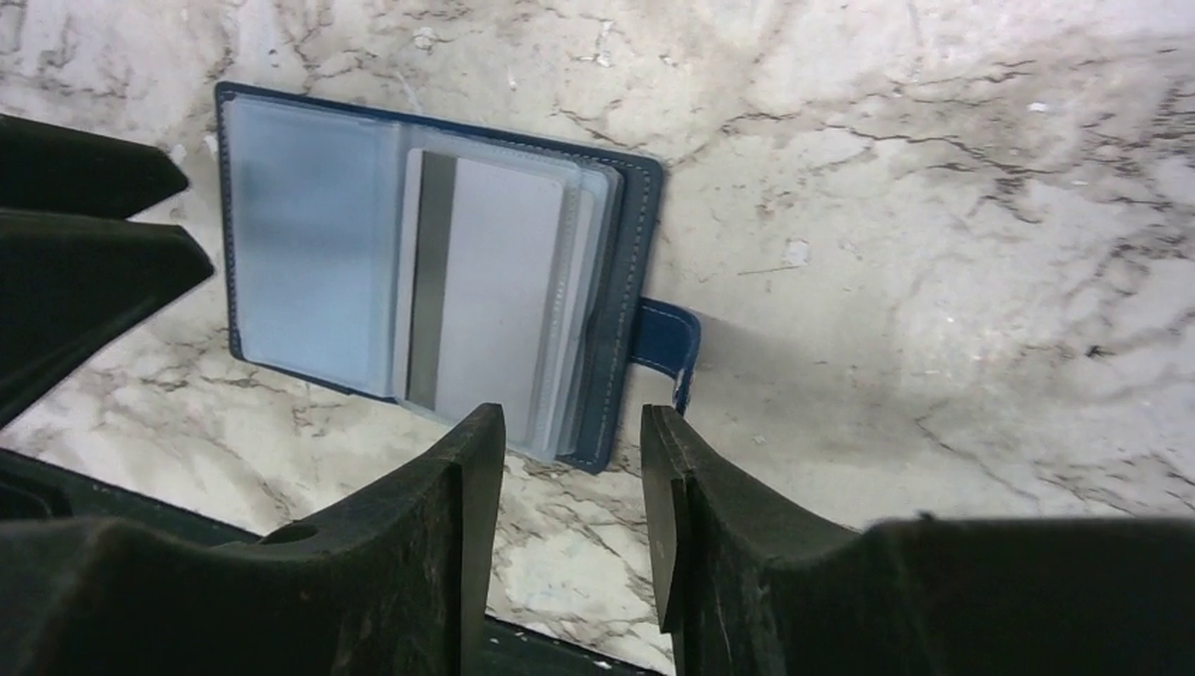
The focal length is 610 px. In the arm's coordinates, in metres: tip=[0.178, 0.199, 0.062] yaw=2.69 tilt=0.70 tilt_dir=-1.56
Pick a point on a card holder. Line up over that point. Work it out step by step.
Card holder: pixel (437, 240)
Where the gripper would land: (633, 362)
Gap right in the picture ≈ -0.060 m
Gap up in the picture ≈ 0.039 m
Picture right, in the arm's axes = (cos(yaw), sin(yaw)) = (cos(2.69), sin(2.69)) = (-0.900, 0.436)
Picture up, in the arm's axes = (-sin(yaw), cos(yaw)) = (-0.436, -0.900)
Move = gap right · picture right + gap up · picture up = -0.060 · (-0.900, 0.436) + 0.039 · (-0.436, -0.900) = (0.037, -0.061) m
Goal = tip + move = (0.178, 0.199) + (0.037, -0.061) = (0.215, 0.138) m
Distance to move = √(0.037² + (-0.061)²) = 0.071 m
Lined up already (within 0.02 m)? 0.071 ≥ 0.02, so no
